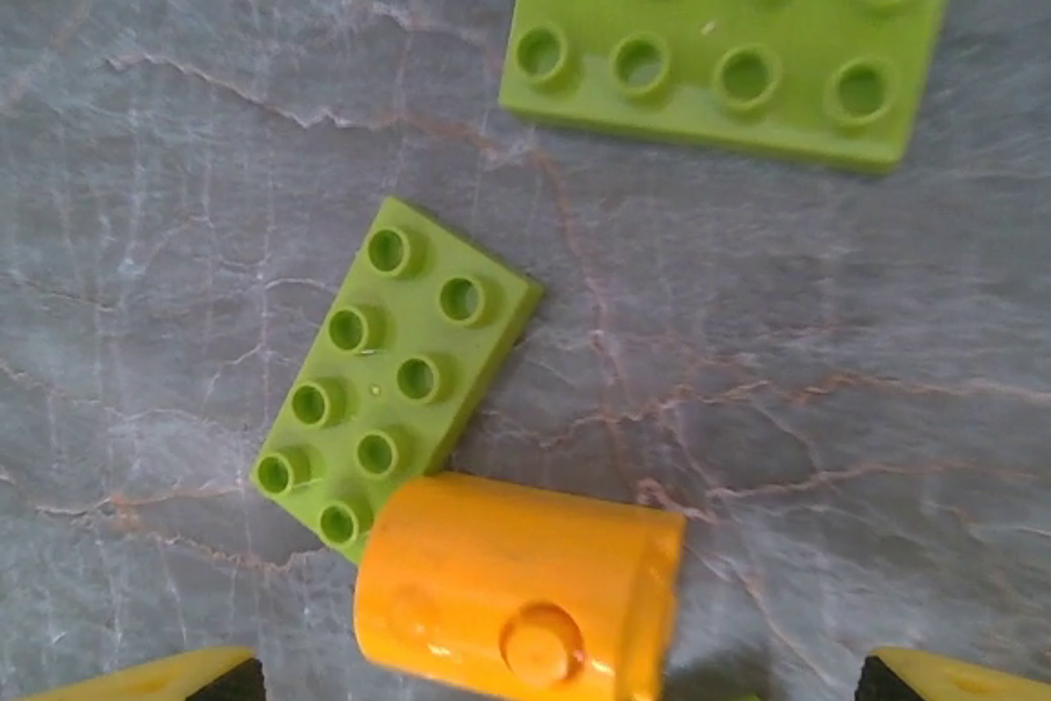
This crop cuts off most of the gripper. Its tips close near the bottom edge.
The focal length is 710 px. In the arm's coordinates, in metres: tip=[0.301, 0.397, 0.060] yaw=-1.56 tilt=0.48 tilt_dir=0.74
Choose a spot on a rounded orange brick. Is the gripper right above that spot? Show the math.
Rounded orange brick: at (512, 599)
Spot straight below the gripper: (577, 653)
Error right in the image ≈ -0.010 m
Error up in the image ≈ 0.005 m
Image right, in the arm's axes = (cos(yaw), sin(yaw)) = (cos(-1.56), sin(-1.56)) = (0.011, -1.000)
Image up, in the arm's axes = (-sin(yaw), cos(yaw)) = (1.000, 0.011)
Move = error right × image right + error up × image up = -0.010 × (0.011, -1.000) + 0.005 × (1.000, 0.011) = (0.005, 0.010) m
Goal = tip + move = (0.301, 0.397) + (0.005, 0.010) = (0.306, 0.407) m
Length of the move = √(0.005² + 0.010²) = 0.011 m
Lined up (within 0.02 m)? 0.011 < 0.02, so yes
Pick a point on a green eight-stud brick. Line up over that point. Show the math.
Green eight-stud brick: at (394, 372)
Spot straight below the gripper: (577, 653)
Error right in the image ≈ -0.039 m
Error up in the image ≈ 0.038 m
Image right, in the arm's axes = (cos(yaw), sin(yaw)) = (cos(-1.56), sin(-1.56)) = (0.011, -1.000)
Image up, in the arm's axes = (-sin(yaw), cos(yaw)) = (1.000, 0.011)
Move = error right × image right + error up × image up = -0.039 × (0.011, -1.000) + 0.038 × (1.000, 0.011) = (0.038, 0.039) m
Goal = tip + move = (0.301, 0.397) + (0.038, 0.039) = (0.339, 0.436) m
Length of the move = √(0.038² + 0.039²) = 0.054 m
Lined up to begin with (within 0.02 m)? 0.054 ≥ 0.02, so no
